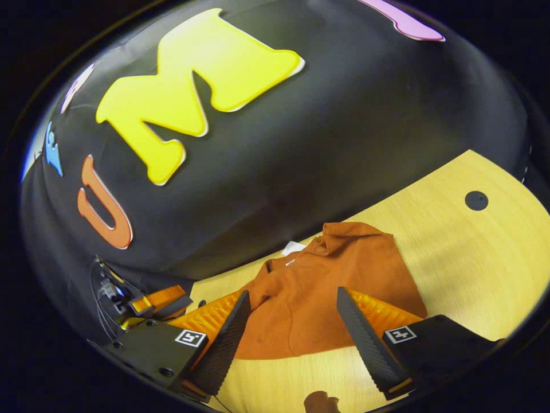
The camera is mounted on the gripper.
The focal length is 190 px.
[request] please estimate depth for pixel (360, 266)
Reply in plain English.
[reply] Pixel (360, 266) lies at roughly 12.6 inches from the camera.
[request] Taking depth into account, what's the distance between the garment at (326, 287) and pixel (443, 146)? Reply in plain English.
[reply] The garment at (326, 287) and pixel (443, 146) are 19.4 inches apart.
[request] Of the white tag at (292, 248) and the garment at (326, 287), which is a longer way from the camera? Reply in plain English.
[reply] Of the white tag at (292, 248) and the garment at (326, 287), the more distant from the viewpoint is the white tag.
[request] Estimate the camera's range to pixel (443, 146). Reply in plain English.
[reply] By my estimate, pixel (443, 146) is 11.6 inches from the camera.
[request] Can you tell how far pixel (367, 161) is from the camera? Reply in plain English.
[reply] Measured from the camera, pixel (367, 161) is 13.4 inches away.
